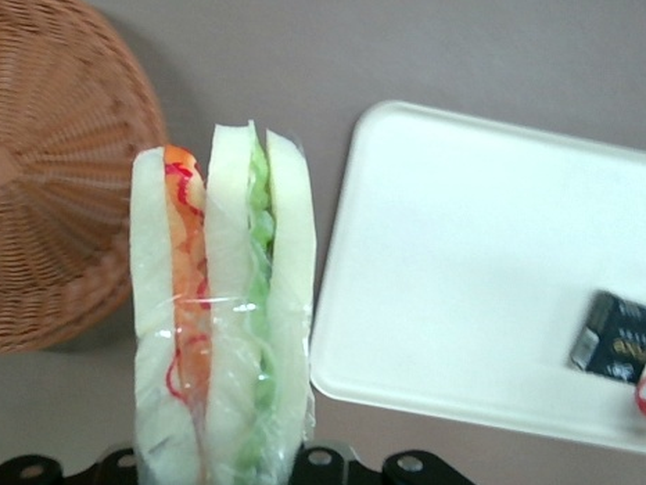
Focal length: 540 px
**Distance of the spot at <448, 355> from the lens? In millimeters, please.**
496 mm.

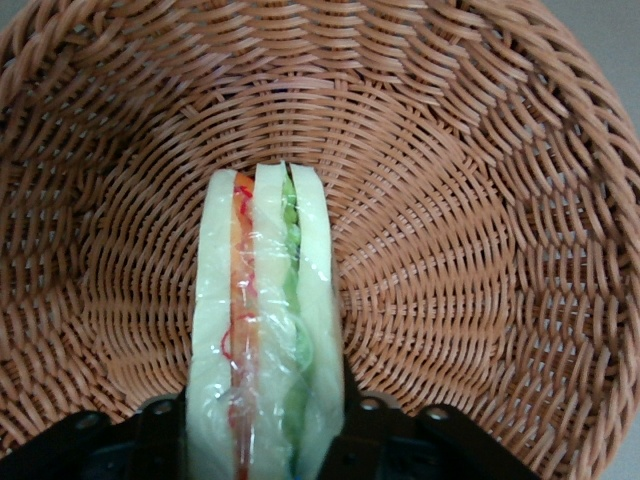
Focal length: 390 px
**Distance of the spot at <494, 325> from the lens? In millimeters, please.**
195 mm.

